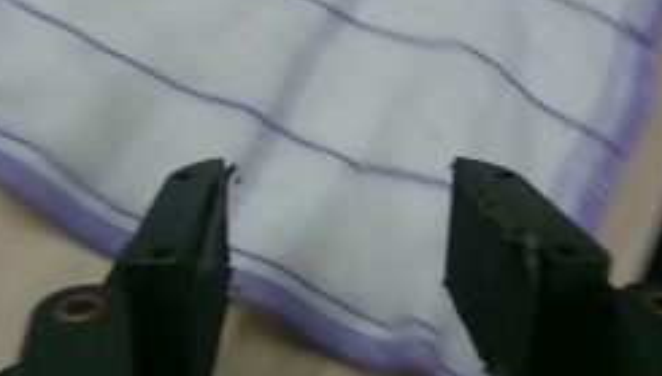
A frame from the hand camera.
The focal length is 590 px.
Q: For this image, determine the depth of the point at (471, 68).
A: approx. 6.6 inches
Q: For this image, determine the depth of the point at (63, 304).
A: approx. 2.5 inches
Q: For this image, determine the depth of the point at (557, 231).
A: approx. 3.0 inches
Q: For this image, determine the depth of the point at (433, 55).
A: approx. 6.6 inches
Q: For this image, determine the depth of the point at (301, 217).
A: approx. 5.4 inches
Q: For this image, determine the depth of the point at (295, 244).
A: approx. 5.2 inches
